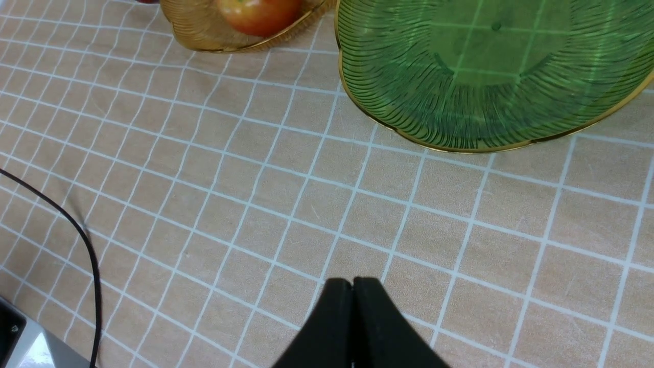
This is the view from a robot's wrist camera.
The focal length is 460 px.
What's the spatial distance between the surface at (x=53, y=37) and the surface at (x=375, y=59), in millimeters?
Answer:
493
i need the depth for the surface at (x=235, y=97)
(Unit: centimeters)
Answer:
44.4
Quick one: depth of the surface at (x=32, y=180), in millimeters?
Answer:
557
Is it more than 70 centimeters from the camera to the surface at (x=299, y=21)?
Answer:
no
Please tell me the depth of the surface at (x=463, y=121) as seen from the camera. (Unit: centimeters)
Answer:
32.8
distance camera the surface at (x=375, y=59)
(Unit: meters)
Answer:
0.364
